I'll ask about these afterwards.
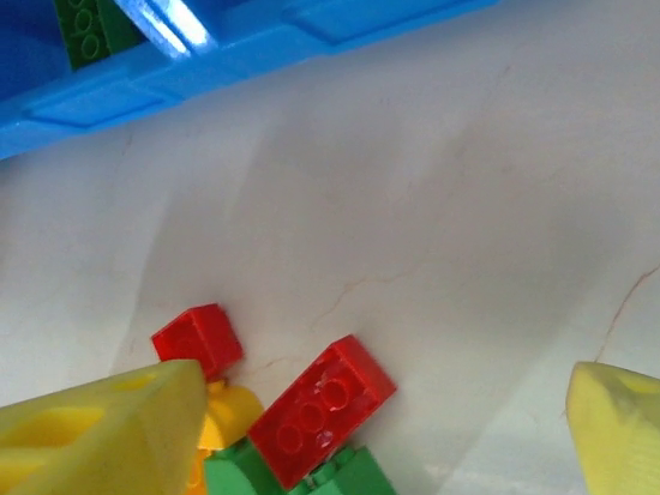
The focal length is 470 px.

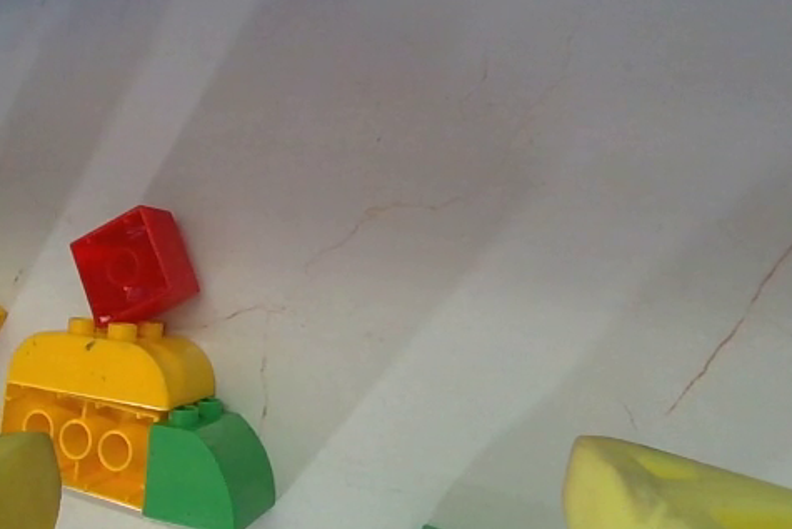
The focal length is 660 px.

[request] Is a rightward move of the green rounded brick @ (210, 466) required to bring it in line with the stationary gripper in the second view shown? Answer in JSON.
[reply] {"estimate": true}
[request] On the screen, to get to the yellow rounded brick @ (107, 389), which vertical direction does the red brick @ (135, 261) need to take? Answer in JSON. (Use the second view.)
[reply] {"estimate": "down"}
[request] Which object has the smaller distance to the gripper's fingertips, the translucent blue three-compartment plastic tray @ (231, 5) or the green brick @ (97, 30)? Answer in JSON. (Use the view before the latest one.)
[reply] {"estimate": "translucent blue three-compartment plastic tray"}
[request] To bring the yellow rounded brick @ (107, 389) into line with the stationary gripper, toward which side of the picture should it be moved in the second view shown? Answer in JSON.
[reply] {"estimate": "right"}
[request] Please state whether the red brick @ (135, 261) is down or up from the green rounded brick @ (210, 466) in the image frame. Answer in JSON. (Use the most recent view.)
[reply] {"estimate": "up"}
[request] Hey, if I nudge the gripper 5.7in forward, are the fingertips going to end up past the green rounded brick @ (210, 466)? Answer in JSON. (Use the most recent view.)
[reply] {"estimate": true}
